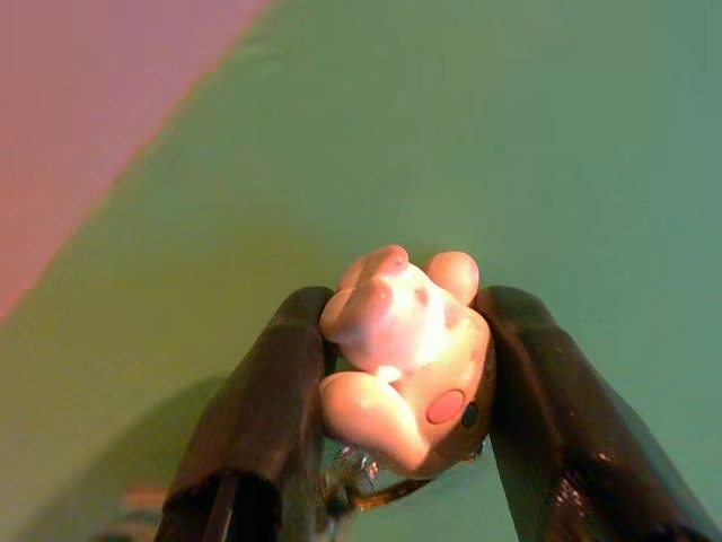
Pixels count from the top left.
How far is point 645,182 from where the picture was taken? No need to be exact. Reply in plain English.

Its depth is about 94 millimeters.

How far is point 232,112 from where the picture was taken? No need to be exact. Reply in plain English.

Its depth is about 105 millimeters.

How far is point 208,433 from where the picture was taken? No need to be exact. Reply in plain English.

Its depth is about 62 millimeters.

How far is point 483,320 from where the picture was taken? No need to be exact. Reply in plain English.

Its depth is about 87 millimeters.

How far is point 295,418 from where the picture was taken? No need to be exact. Reply in plain English.

Its depth is about 62 millimeters.

How far is point 248,134 from where the picture was taken? No need to be exact. Reply in plain English.

Its depth is about 106 millimeters.

